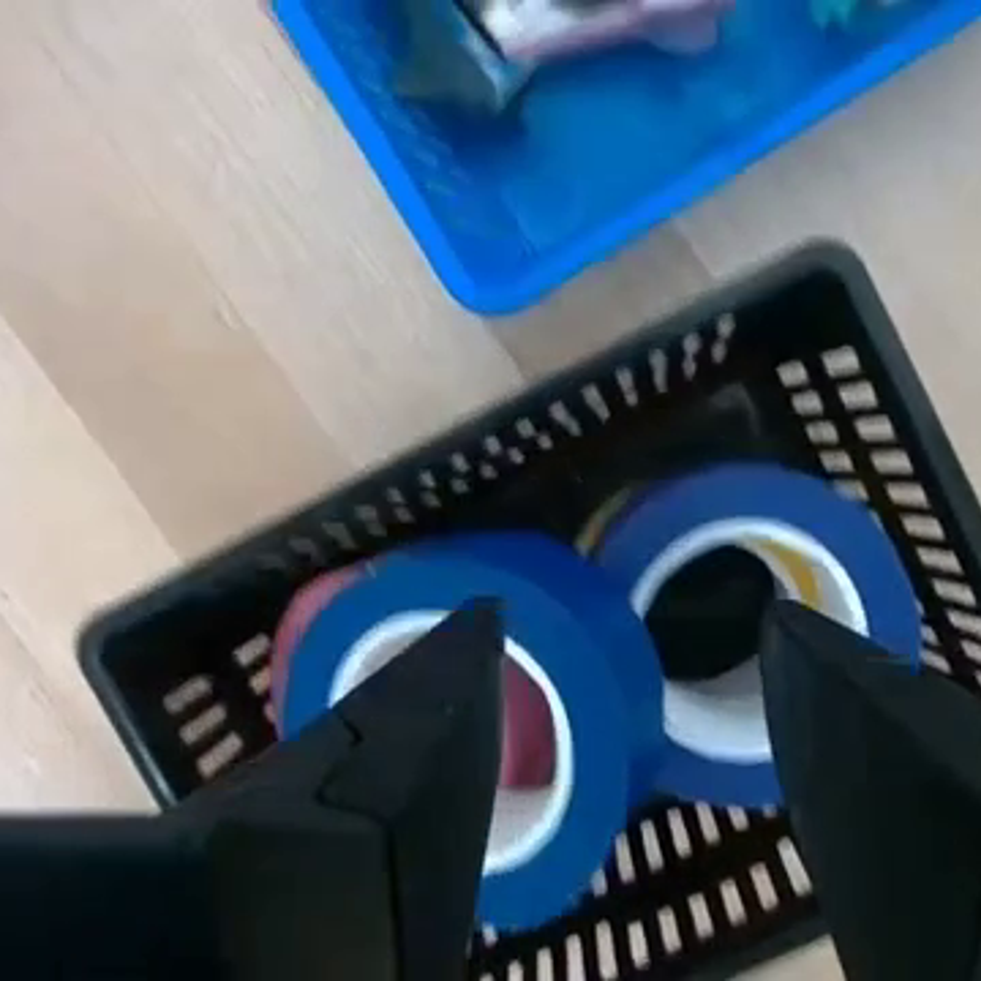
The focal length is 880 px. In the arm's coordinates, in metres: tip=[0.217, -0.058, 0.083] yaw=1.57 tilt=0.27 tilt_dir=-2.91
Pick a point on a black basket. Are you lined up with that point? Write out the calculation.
Black basket: pixel (930, 559)
Going straight down, the gripper lands at: (631, 567)
Gap right in the image ≈ 0.057 m
Gap up in the image ≈ 0.000 m
Image right, in the arm's axes = (cos(yaw), sin(yaw)) = (cos(1.57), sin(1.57)) = (0.001, 1.000)
Image up, in the arm's axes = (-sin(yaw), cos(yaw)) = (-1.000, 0.001)
Move = gap right × image right + gap up × image up = 0.057 × (0.001, 1.000) + 0.000 × (-1.000, 0.001) = (0.000, 0.057) m
New position = tip + move = (0.217, -0.058) + (0.000, 0.057) = (0.217, -0.001) m
Length of the move = √(0.000² + 0.057²) = 0.057 m
Lined up (within 0.02 m)? 0.057 ≥ 0.02, so no
